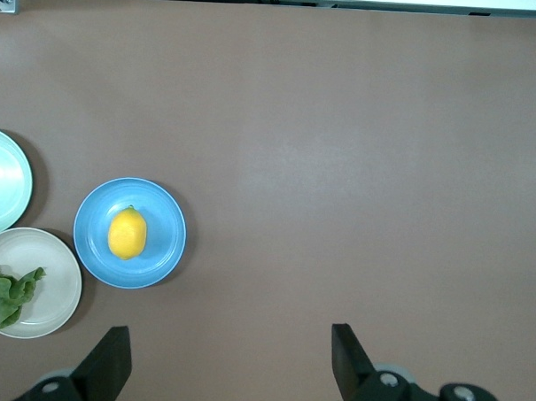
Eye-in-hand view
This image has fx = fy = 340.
(1) What's the lateral misalignment of the lemon seen at (128, 233) relative to the jaws (centimetres)? Just the number. Count right as positive.
Solution: -19.3
(2) Tell me whether the jaws would still fall short of the lemon seen at (128, 233) once pushed 20 cm along their axis.
Solution: yes
